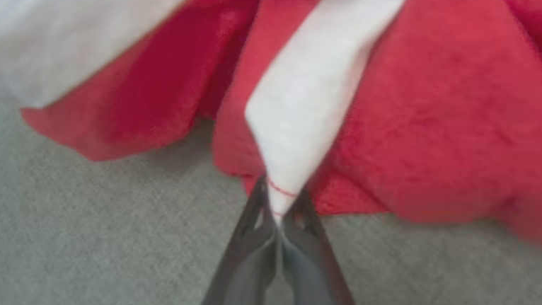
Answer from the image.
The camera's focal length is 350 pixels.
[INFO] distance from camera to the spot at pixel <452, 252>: 85 mm
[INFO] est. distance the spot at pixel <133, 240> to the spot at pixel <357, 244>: 78 mm
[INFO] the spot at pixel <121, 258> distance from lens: 120 mm
